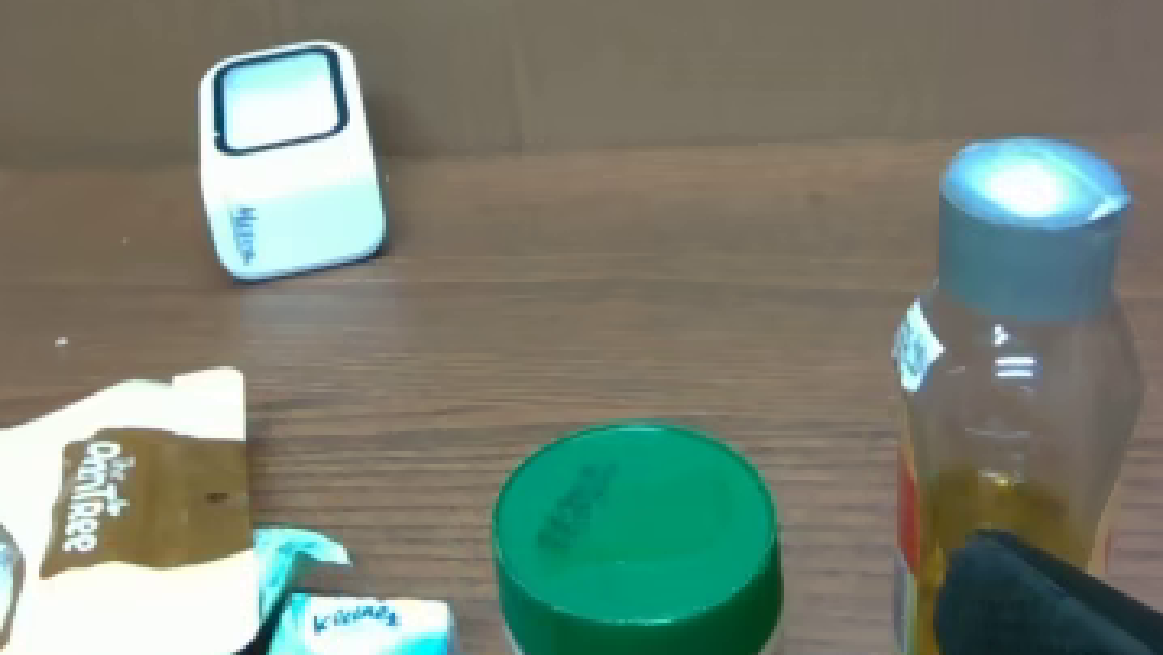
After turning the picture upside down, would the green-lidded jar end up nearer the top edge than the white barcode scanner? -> Yes.
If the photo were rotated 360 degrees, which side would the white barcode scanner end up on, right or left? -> Left.
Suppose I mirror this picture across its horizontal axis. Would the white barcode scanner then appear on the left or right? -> Left.
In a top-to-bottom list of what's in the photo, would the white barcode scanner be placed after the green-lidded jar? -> No.
